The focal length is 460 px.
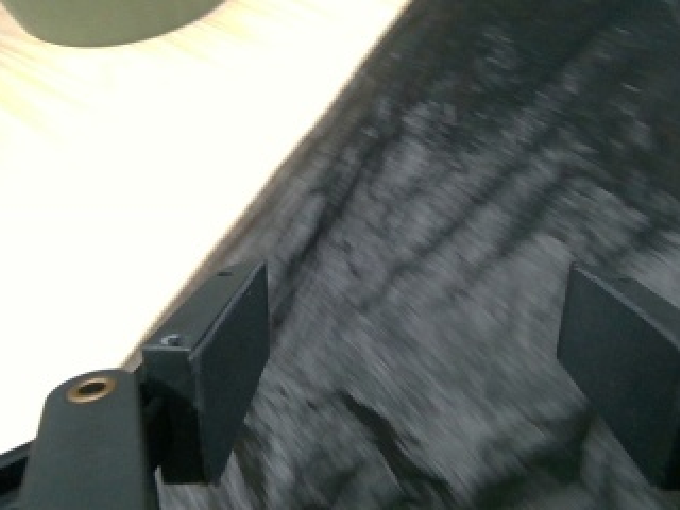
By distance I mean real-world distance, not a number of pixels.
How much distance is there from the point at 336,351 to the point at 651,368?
120 mm

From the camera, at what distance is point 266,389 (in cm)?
17.2

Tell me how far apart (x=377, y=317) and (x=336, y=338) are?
0.71 inches

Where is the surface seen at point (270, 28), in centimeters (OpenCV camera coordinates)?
(-4.5, -14.8, 30.5)

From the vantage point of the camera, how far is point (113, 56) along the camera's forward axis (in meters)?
0.303

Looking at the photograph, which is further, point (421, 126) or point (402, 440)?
point (421, 126)

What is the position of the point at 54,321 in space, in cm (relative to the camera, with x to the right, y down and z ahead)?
(-11.8, 2.8, 19.8)

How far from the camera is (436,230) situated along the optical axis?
0.666 ft

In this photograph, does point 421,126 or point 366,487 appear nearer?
point 366,487

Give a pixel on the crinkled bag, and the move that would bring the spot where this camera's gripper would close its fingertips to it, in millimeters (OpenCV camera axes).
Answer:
(515, 192), offset (66, -36, 98)

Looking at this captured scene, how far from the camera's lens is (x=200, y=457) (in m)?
0.071

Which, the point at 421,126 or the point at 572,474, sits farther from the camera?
the point at 421,126

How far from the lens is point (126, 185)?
0.237 meters

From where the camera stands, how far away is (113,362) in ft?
0.606

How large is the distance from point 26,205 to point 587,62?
310 mm

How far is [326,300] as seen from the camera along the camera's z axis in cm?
19.0

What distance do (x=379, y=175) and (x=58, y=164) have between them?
0.169 m

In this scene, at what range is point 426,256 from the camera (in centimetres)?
19.7
